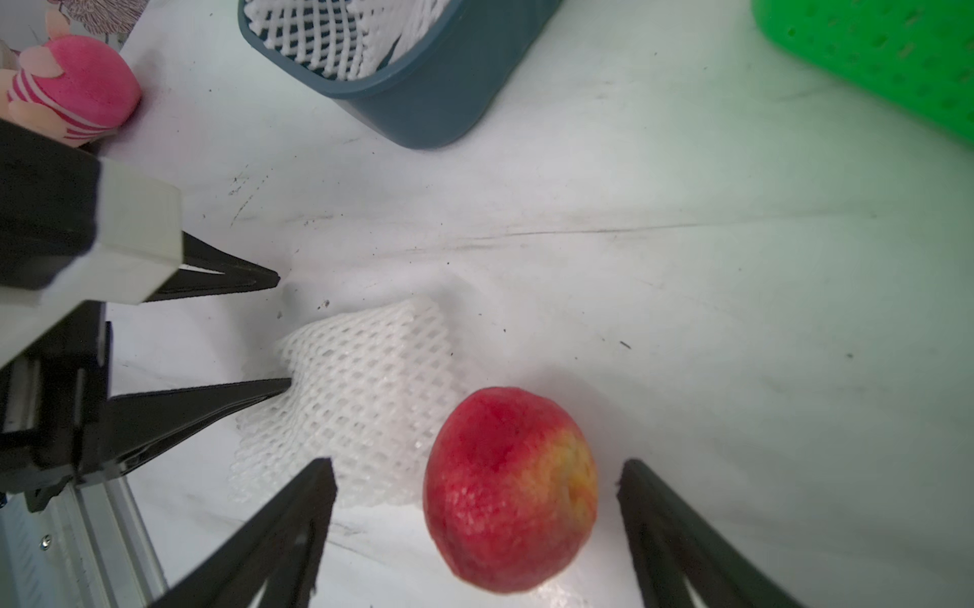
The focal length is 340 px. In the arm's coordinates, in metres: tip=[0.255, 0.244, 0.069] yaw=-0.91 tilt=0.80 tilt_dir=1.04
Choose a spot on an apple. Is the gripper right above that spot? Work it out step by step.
Apple: at (508, 490)
Going straight down, the gripper lands at: (481, 484)
Error right in the picture ~ 0.008 m
Error up in the picture ~ -0.001 m
Picture right, in the arm's axes = (cos(yaw), sin(yaw)) = (cos(-0.91), sin(-0.91)) = (0.614, -0.790)
Picture up, in the arm's axes = (-sin(yaw), cos(yaw)) = (0.790, 0.614)
Move = error right * picture right + error up * picture up = 0.008 * (0.614, -0.790) + (-0.001) * (0.790, 0.614) = (0.004, -0.007) m
Target = tip + move = (0.255, 0.244) + (0.004, -0.007) = (0.259, 0.237) m
Length of the move = sqrt(0.004**2 + (-0.007)**2) = 0.008 m
Lined up (within 0.02 m)? 0.008 < 0.02, so yes
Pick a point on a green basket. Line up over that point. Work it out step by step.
Green basket: at (870, 58)
Going straight down, the gripper lands at: (481, 484)
Error right in the picture ~ 0.129 m
Error up in the picture ~ 0.127 m
Picture right, in the arm's axes = (cos(yaw), sin(yaw)) = (cos(-0.91), sin(-0.91)) = (0.614, -0.790)
Picture up, in the arm's axes = (-sin(yaw), cos(yaw)) = (0.790, 0.614)
Move = error right * picture right + error up * picture up = 0.129 * (0.614, -0.790) + 0.127 * (0.790, 0.614) = (0.180, -0.024) m
Target = tip + move = (0.255, 0.244) + (0.180, -0.024) = (0.435, 0.220) m
Length of the move = sqrt(0.180**2 + (-0.024)**2) = 0.182 m
Lined up before moving (within 0.02 m)? 0.182 >= 0.02, so no
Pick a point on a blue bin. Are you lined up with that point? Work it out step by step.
Blue bin: at (432, 100)
Going straight down, the gripper lands at: (481, 484)
Error right in the picture ~ -0.031 m
Error up in the picture ~ 0.148 m
Picture right, in the arm's axes = (cos(yaw), sin(yaw)) = (cos(-0.91), sin(-0.91)) = (0.614, -0.790)
Picture up, in the arm's axes = (-sin(yaw), cos(yaw)) = (0.790, 0.614)
Move = error right * picture right + error up * picture up = -0.031 * (0.614, -0.790) + 0.148 * (0.790, 0.614) = (0.098, 0.115) m
Target = tip + move = (0.255, 0.244) + (0.098, 0.115) = (0.353, 0.359) m
Length of the move = sqrt(0.098**2 + 0.115**2) = 0.151 m
Lined up (within 0.02 m)? 0.151 >= 0.02, so no
